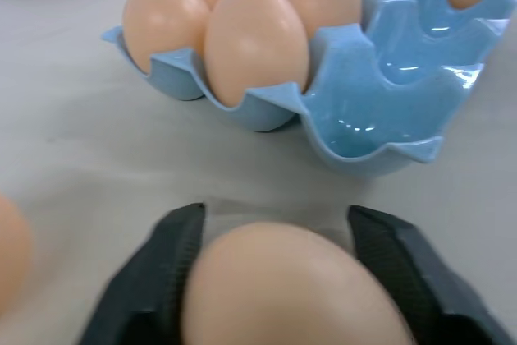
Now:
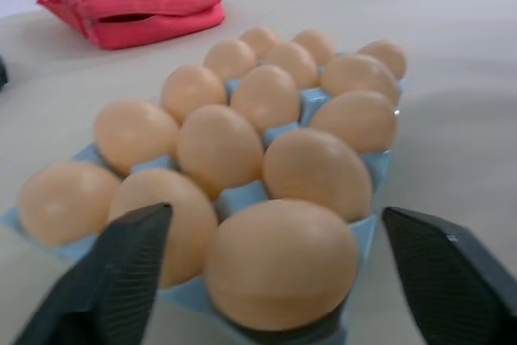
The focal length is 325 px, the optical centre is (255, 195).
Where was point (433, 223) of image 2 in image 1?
on the gripper
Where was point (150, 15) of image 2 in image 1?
out of view
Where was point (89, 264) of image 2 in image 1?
on the gripper
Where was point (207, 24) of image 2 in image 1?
out of view
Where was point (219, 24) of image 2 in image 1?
out of view
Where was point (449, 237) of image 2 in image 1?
on the gripper
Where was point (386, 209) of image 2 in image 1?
on the gripper
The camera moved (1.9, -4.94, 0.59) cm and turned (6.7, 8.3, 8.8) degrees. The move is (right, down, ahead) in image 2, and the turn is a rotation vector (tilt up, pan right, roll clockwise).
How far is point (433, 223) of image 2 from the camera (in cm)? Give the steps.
In image 1: it moves with the camera, so can't triangulate
Depth ≈ 7.8 cm
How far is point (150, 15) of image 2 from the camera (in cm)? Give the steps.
In image 1: out of view, so can't triangulate
Depth ≈ 39.4 cm
